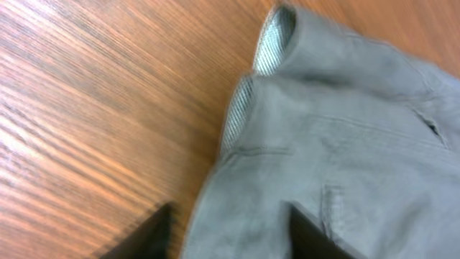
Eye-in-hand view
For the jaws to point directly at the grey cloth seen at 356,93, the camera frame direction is up.
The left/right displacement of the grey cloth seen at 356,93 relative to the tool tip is 0.099m to the right.
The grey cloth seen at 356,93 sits 0.181m from the camera.
